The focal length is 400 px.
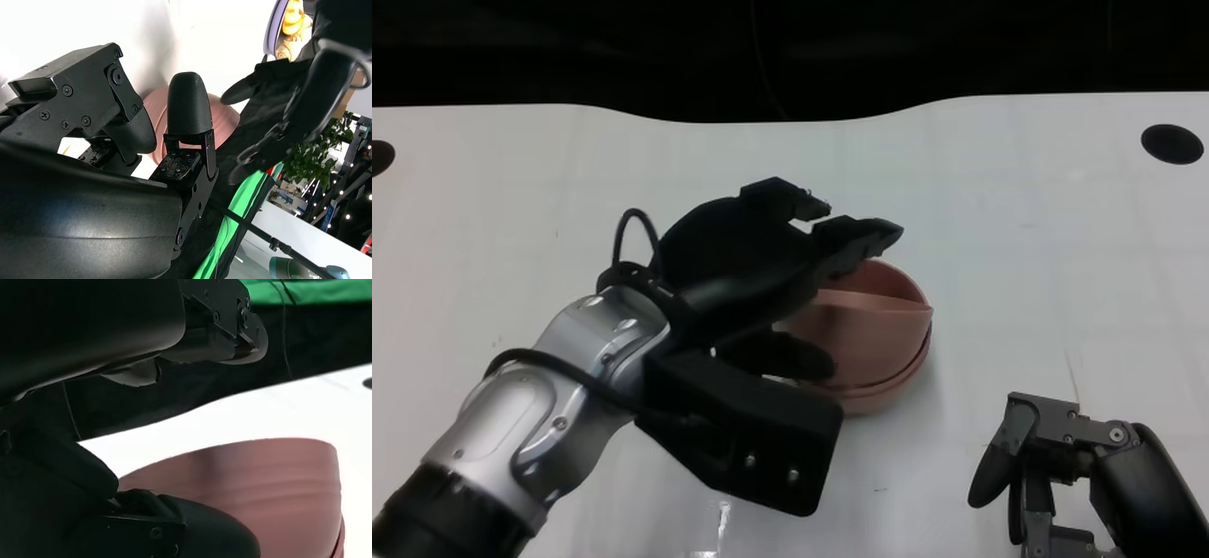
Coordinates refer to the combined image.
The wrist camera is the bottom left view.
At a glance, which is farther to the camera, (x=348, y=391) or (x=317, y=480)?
(x=348, y=391)

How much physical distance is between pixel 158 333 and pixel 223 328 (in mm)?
56

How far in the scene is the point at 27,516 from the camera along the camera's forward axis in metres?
0.093

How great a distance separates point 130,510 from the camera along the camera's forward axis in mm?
113

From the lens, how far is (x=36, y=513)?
0.308 feet

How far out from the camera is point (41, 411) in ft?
2.714

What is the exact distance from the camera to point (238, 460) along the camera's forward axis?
14.9cm

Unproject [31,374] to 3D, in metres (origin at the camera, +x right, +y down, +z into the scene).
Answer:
(-0.026, -0.007, 0.069)

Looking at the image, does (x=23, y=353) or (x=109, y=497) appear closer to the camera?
(x=23, y=353)

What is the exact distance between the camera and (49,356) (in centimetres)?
6.9

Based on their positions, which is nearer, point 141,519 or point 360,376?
point 141,519

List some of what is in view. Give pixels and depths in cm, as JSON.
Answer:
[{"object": "top bowl", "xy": [252, 503], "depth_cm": 14.8}, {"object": "green cloth", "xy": [319, 282], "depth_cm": 87.2}]

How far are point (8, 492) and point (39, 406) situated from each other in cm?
78.0

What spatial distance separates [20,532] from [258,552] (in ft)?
0.244

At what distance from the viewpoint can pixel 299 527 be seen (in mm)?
157

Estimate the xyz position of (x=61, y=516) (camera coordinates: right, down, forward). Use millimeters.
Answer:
(-31, 24, 97)

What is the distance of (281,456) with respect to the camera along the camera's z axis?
0.153 m

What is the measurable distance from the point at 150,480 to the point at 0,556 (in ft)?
0.212
